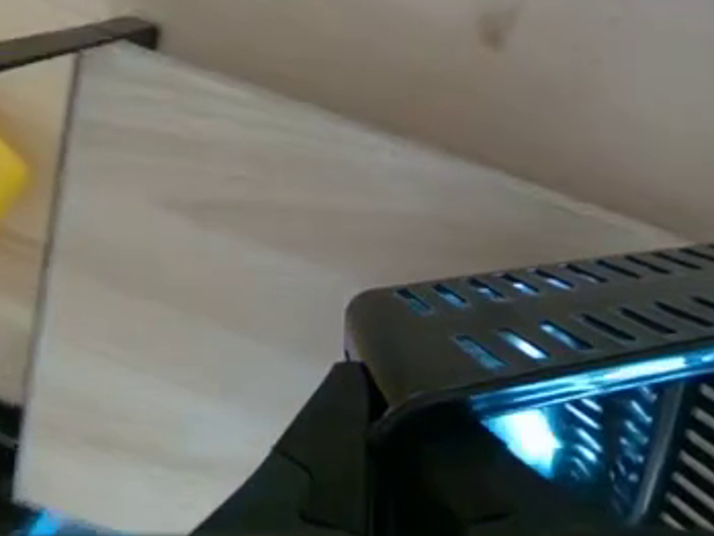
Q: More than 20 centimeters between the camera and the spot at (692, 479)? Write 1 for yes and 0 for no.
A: 0
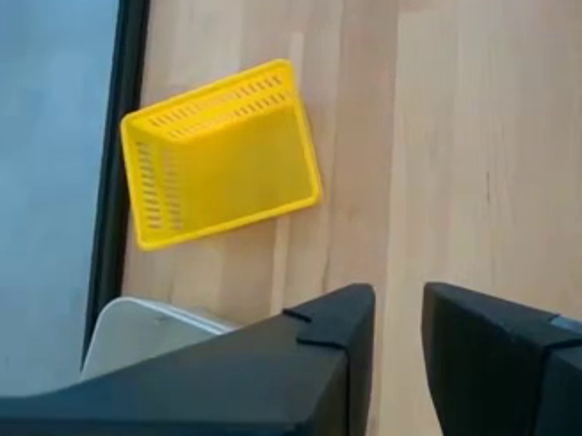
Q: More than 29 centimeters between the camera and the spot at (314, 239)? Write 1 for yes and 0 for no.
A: 1
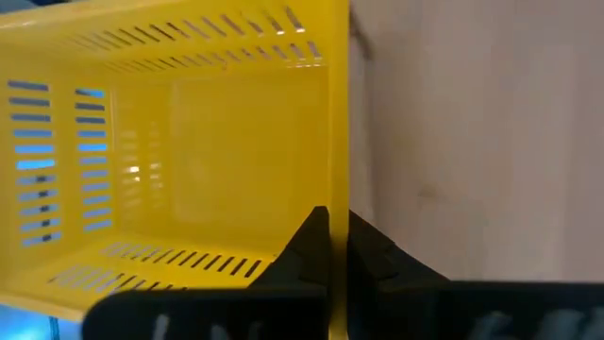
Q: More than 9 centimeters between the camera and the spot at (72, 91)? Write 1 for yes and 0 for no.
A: 1
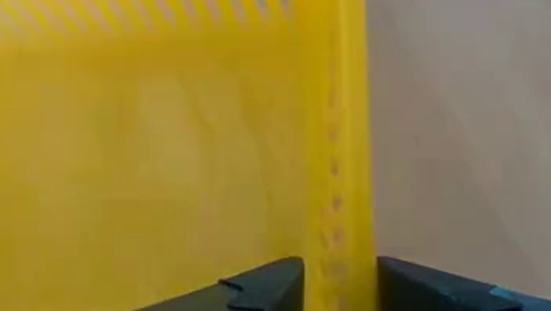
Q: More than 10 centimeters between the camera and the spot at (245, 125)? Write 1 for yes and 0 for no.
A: 1
